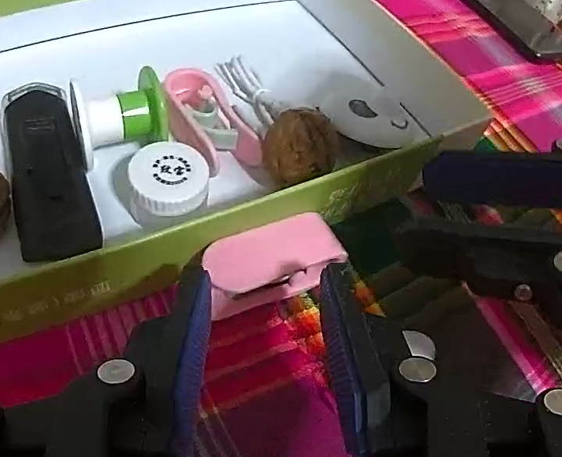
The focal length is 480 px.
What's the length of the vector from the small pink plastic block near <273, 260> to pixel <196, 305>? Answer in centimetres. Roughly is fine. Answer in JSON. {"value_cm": 4}
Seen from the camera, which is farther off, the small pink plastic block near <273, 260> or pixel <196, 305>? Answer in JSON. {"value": "small pink plastic block near <273, 260>"}
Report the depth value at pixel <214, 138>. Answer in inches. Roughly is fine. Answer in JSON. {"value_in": 7}
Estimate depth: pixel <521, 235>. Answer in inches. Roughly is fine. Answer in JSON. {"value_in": 4}
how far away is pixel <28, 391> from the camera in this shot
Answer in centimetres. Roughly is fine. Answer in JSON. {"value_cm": 12}
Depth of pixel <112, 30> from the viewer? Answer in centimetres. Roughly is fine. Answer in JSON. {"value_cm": 22}
